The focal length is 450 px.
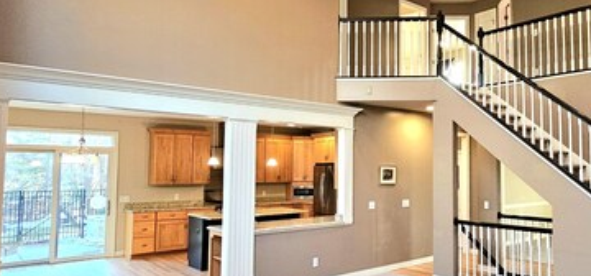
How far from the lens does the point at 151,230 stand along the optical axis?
9116mm

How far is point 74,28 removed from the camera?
4844 millimetres

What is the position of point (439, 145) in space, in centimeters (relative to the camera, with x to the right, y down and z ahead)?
(203, 10, 610)

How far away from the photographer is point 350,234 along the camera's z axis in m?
6.64

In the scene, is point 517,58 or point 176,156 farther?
point 176,156

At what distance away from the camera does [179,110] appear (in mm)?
5414

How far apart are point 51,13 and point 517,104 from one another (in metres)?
5.57

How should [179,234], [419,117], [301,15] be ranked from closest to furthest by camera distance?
1. [301,15]
2. [419,117]
3. [179,234]

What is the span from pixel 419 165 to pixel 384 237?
1.40 m

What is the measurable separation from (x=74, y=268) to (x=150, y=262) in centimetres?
110

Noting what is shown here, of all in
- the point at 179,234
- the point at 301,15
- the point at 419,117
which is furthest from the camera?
the point at 179,234

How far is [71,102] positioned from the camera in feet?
15.8

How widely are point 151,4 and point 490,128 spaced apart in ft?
13.7

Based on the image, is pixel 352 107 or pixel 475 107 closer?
pixel 475 107

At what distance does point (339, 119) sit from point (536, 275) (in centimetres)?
361

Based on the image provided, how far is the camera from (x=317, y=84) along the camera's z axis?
646 centimetres

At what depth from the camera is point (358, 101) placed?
6.55 meters

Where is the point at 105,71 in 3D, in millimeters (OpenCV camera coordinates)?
(-1840, -668, 4991)

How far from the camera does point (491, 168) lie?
7699 millimetres

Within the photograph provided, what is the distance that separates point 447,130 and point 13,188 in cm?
723

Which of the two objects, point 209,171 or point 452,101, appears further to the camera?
point 209,171

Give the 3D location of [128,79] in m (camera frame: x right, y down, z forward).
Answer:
(-1.65, -0.60, 5.06)

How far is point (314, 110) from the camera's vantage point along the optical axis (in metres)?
6.40
